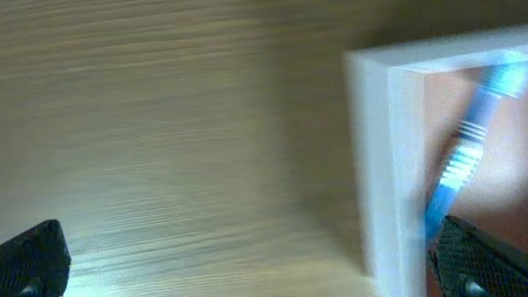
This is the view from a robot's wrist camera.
the toothbrush at (505, 81) distance to camera: 11 in
gripper lateral delta to the toothbrush at (505, 81): 7 in right
